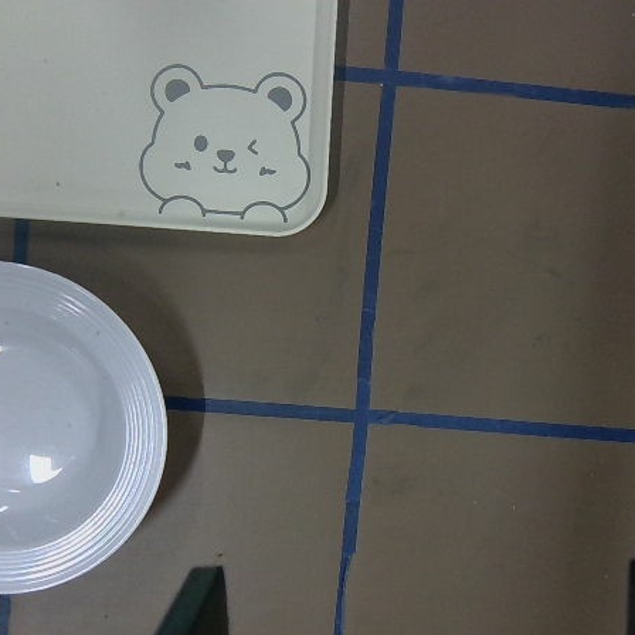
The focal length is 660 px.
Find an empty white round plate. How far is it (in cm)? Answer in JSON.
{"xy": [16, 425], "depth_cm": 46.0}
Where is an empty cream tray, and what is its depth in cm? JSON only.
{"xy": [61, 98], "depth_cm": 44.7}
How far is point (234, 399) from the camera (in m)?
0.472
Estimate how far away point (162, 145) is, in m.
0.452
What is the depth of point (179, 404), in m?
0.471
